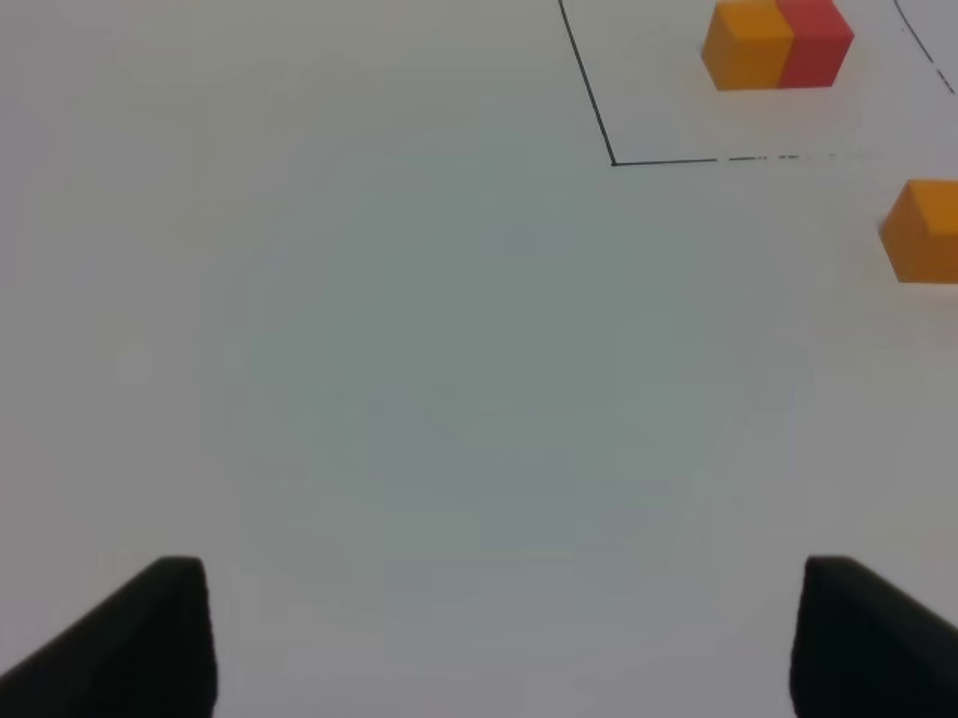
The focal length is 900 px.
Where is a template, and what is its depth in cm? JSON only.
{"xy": [659, 112], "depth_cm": 55.5}
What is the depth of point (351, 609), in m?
0.335
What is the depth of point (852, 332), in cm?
44.8
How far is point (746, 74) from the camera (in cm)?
57.0
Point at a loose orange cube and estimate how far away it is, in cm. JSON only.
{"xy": [925, 232], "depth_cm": 45.6}
